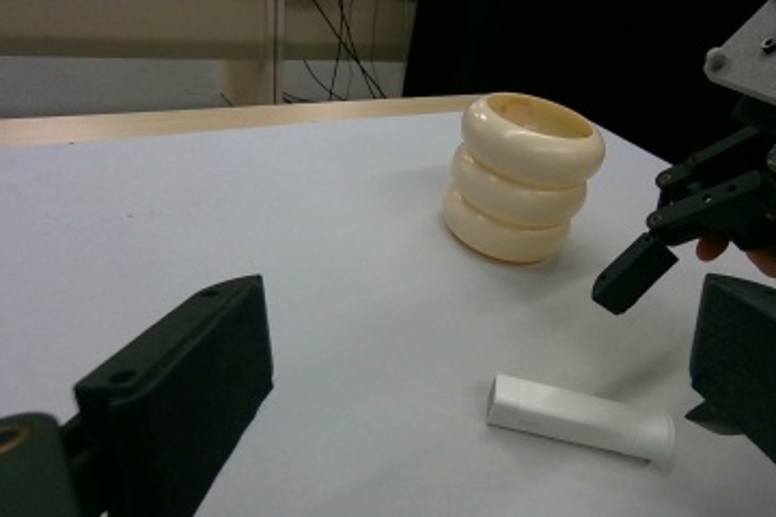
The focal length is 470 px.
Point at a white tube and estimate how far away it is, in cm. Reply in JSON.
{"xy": [533, 408], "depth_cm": 22.8}
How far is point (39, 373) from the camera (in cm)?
21.0
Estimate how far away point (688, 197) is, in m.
0.212
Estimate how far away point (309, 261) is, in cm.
31.0
